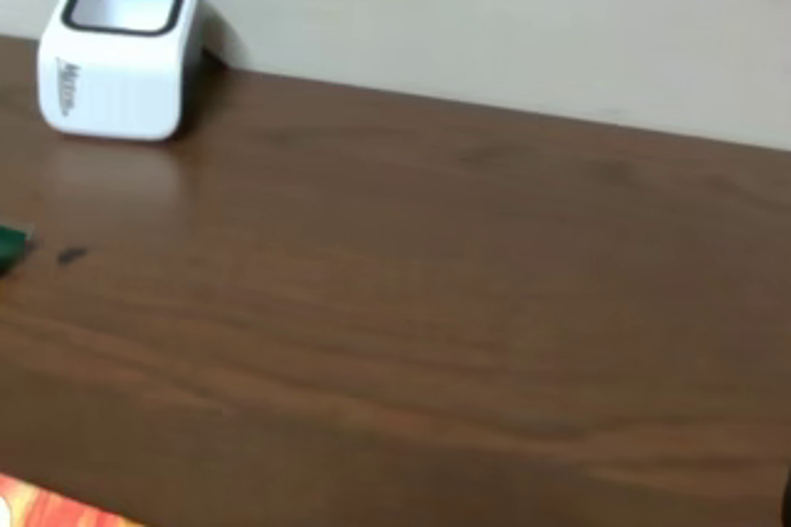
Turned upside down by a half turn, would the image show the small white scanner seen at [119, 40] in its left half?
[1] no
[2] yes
1
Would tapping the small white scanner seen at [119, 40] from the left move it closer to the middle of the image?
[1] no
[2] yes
2
